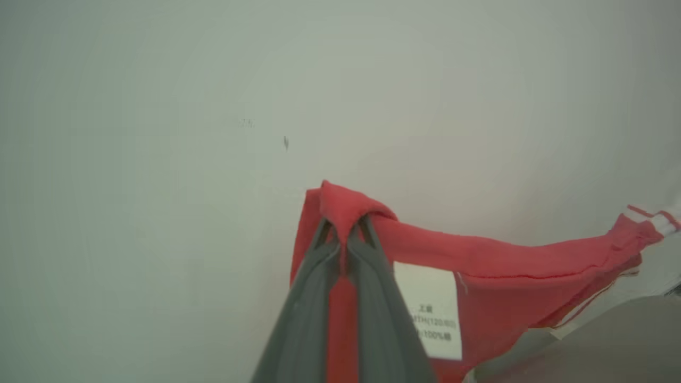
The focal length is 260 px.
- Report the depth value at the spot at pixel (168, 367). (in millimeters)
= 235
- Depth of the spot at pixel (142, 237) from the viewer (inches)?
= 7.8
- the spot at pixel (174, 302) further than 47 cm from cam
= No
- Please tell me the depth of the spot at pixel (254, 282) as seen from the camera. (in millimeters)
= 241
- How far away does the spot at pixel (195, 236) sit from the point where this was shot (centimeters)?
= 21.1
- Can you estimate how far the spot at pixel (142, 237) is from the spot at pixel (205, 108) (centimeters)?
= 11.3
